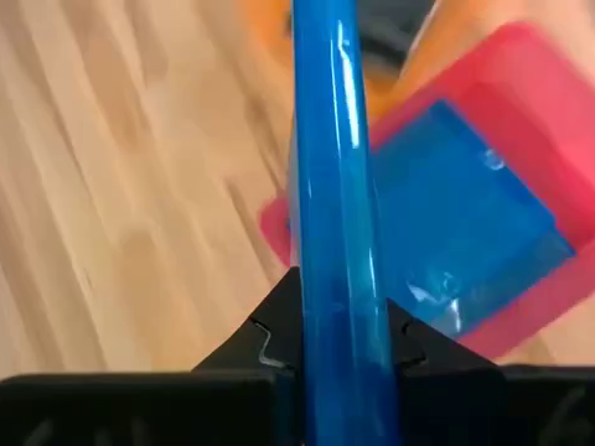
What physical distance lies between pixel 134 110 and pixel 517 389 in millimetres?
437

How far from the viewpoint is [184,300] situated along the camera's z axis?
376 millimetres

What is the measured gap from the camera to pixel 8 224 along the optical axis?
40.6 cm

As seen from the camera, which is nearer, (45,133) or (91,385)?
(91,385)

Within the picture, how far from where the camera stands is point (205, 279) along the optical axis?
37.5 centimetres

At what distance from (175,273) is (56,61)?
271 mm

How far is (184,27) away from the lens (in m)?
0.412

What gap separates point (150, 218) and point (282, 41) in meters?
0.216

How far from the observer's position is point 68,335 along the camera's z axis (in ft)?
1.260

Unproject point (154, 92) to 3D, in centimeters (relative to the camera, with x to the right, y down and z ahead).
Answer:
(-14.7, -13.4, 40.8)

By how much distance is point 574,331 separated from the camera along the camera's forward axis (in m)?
0.320

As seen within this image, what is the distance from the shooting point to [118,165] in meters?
0.403

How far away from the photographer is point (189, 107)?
1.315ft

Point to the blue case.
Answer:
[470,212]

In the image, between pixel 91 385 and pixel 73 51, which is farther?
pixel 73 51

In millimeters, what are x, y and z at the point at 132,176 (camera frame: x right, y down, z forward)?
(-166, -47, 400)

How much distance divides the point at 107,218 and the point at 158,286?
0.088 m
